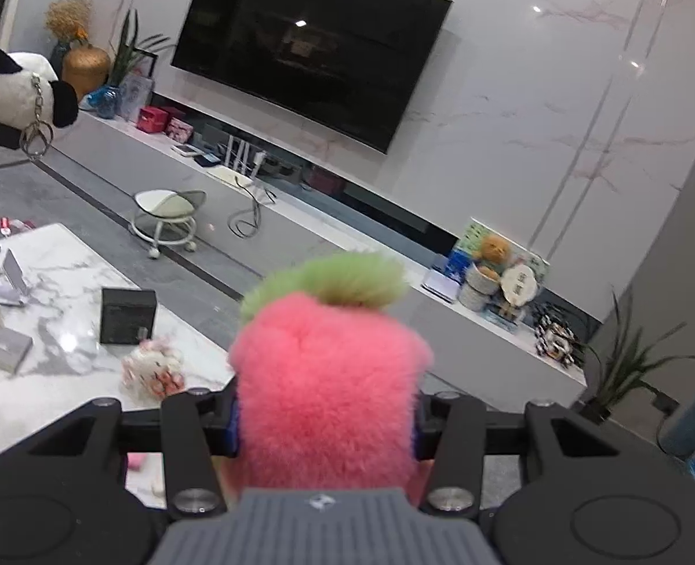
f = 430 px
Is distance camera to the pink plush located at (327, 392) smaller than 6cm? Nope
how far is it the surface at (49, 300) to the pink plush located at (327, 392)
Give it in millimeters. Roughly 854mm
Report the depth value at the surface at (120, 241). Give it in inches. Roughly 67.2in
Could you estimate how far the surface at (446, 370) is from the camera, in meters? Roughly 1.782m
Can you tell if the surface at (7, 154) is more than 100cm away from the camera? Yep
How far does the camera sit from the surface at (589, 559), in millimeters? Roughly 43mm
